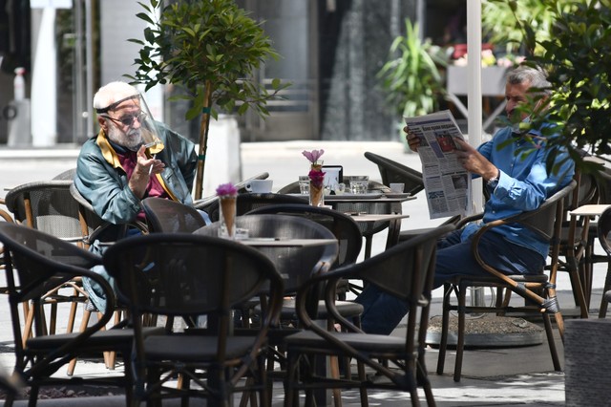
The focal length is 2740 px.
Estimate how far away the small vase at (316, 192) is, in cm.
1264.1
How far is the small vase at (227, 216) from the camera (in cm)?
981.2
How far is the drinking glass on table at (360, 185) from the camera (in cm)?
1439.8
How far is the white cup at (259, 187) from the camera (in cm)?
1357.0
